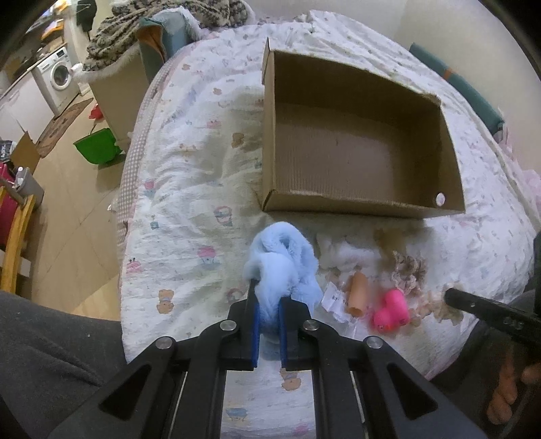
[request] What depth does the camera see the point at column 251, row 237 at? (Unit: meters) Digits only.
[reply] 0.227
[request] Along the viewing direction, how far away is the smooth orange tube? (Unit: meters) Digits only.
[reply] 0.204
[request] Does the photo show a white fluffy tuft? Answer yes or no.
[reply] yes
